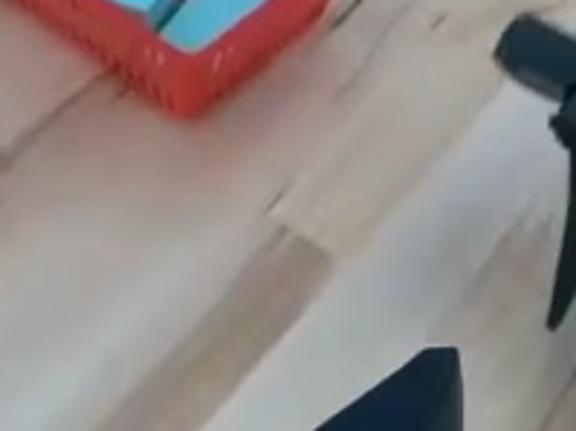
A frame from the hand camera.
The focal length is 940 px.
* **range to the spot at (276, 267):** 37.3 centimetres
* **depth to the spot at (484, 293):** 37.3 centimetres
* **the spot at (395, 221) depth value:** 38.8 centimetres
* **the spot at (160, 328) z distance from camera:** 35.7 centimetres
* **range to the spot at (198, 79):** 38.3 centimetres
